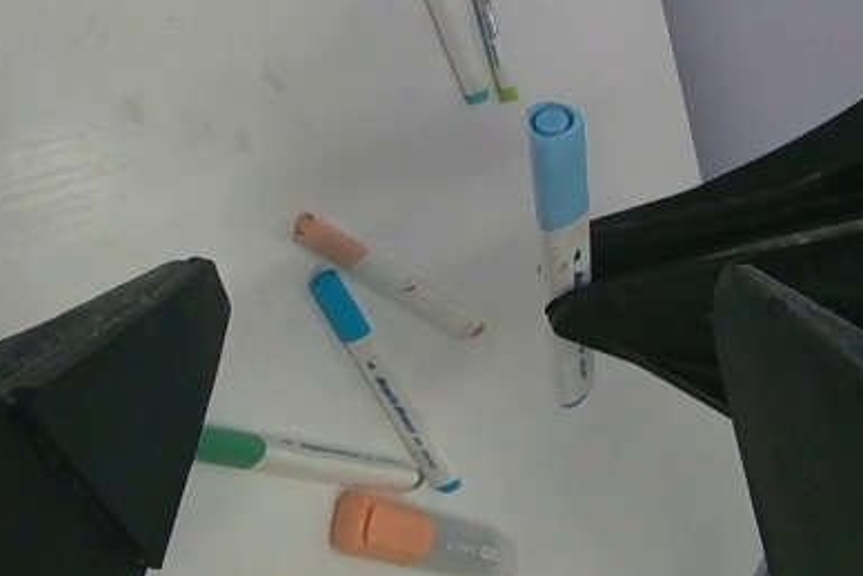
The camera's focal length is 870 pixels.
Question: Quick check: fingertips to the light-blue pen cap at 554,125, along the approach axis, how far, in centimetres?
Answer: 4.1

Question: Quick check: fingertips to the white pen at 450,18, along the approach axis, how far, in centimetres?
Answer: 27.1

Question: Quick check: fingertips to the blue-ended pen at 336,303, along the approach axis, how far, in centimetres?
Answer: 10.3

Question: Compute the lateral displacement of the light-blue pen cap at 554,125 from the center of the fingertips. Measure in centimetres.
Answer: right: 1.7

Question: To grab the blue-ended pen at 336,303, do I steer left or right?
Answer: left

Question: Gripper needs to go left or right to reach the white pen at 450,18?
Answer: left

